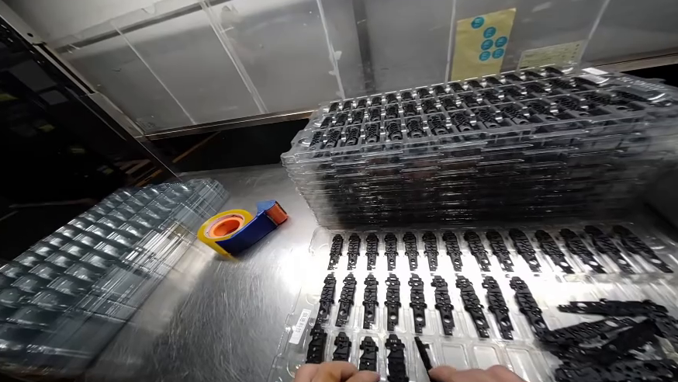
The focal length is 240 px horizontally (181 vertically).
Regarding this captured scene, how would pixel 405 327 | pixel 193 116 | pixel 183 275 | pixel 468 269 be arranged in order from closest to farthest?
pixel 405 327, pixel 468 269, pixel 183 275, pixel 193 116

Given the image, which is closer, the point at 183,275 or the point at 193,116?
the point at 183,275

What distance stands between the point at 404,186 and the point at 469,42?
381mm

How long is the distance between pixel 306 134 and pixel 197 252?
41.6 centimetres

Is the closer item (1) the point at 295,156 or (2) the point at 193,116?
(1) the point at 295,156

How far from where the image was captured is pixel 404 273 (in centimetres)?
34.6

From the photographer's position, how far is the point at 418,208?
1.359ft

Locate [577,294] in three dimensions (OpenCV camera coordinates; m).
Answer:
(0.281, 0.162, 0.284)

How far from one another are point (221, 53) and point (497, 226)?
692mm

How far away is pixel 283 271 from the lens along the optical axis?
397mm

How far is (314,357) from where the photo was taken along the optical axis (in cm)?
26.5

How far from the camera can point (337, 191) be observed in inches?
16.78

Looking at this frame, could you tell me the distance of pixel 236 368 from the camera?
279 mm

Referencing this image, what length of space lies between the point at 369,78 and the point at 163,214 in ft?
1.950

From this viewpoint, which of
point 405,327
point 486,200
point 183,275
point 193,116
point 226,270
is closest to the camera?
point 405,327

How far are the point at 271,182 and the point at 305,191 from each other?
0.294 meters

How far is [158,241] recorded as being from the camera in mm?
445

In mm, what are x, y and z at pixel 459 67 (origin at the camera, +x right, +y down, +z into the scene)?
(236, -321, 512)

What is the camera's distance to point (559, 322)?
259mm

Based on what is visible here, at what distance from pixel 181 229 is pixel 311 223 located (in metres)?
0.274

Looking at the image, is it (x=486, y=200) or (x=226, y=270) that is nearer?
(x=486, y=200)

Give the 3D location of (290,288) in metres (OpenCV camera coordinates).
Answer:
(-0.076, 0.200, 0.365)

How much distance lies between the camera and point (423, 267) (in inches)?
13.81
